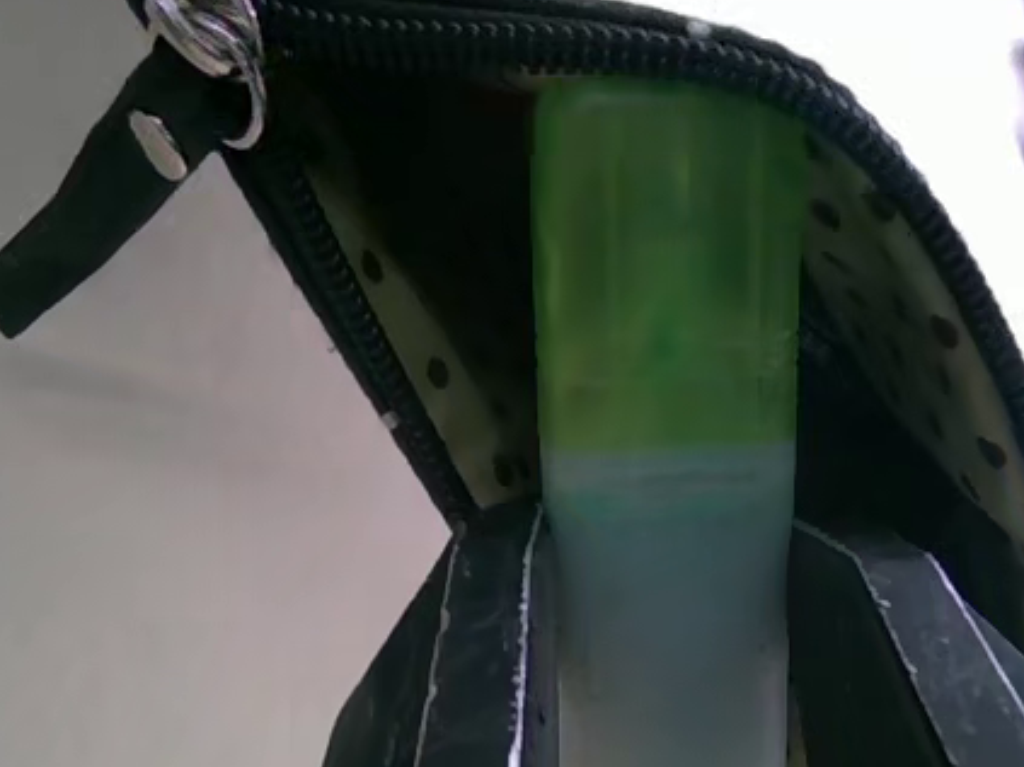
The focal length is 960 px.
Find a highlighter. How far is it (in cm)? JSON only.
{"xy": [664, 669], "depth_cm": 8.9}
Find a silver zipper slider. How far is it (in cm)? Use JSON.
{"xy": [194, 6], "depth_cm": 7.5}
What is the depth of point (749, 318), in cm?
8.4
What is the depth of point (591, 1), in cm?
7.4
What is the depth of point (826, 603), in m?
0.08
